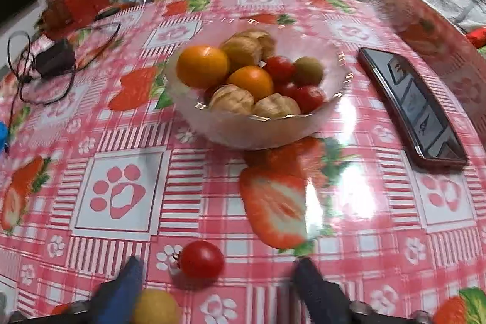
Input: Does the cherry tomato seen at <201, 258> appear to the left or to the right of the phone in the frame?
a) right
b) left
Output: b
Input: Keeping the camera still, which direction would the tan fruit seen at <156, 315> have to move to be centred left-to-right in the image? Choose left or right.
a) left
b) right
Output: b
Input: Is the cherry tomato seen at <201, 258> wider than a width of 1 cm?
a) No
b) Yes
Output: b
